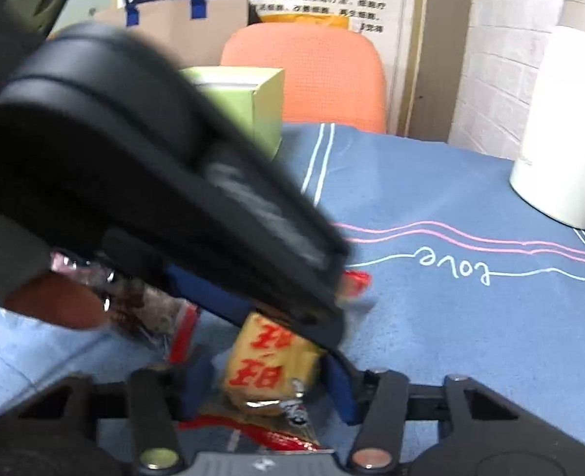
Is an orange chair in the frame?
Yep.
